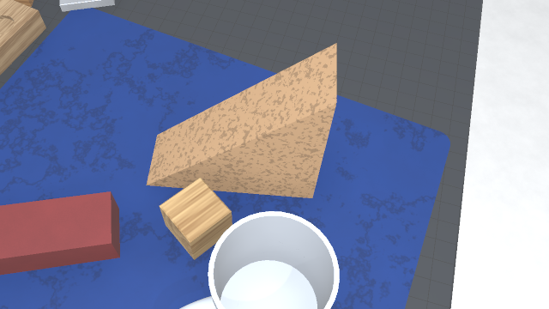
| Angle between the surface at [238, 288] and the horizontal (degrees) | 0 |
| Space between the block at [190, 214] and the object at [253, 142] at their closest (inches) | 0.3 |
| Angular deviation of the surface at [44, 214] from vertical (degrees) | 90 |
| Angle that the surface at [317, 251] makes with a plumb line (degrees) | 0 |
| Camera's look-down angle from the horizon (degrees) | 59 |
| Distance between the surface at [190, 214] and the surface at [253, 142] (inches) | 2.7 |
